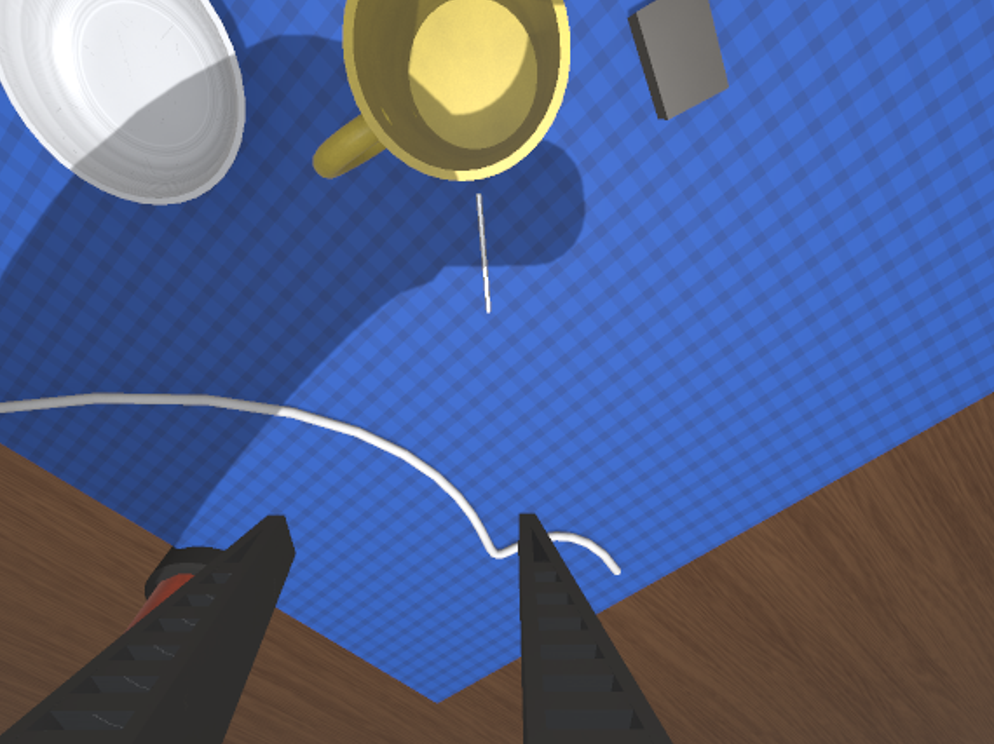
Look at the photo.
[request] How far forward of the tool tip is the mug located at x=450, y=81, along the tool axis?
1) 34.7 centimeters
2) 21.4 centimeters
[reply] 2
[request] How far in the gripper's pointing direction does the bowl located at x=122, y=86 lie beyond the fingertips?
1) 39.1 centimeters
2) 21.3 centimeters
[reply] 2
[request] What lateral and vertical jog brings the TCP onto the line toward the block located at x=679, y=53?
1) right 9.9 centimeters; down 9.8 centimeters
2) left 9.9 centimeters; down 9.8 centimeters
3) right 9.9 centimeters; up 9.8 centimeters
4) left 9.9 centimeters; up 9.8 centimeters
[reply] 3
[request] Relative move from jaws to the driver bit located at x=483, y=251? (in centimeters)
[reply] right 0.9 centimeters; up 0.7 centimeters; forward 21.5 centimeters
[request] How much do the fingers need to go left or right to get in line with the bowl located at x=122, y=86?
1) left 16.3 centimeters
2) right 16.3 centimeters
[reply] 1
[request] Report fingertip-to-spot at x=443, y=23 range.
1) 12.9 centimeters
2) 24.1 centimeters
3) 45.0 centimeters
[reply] 2
